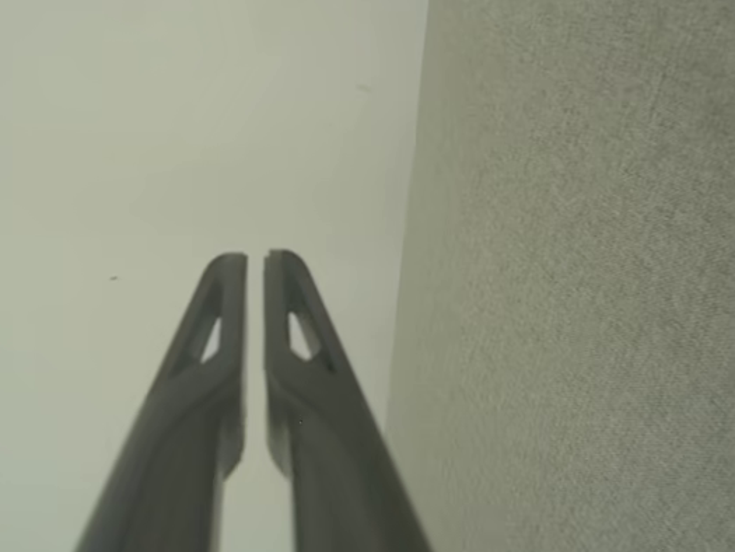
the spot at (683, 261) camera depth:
20.0cm.
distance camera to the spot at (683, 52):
19.3cm.
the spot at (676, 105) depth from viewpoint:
19.8cm.
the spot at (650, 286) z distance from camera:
21.3cm.
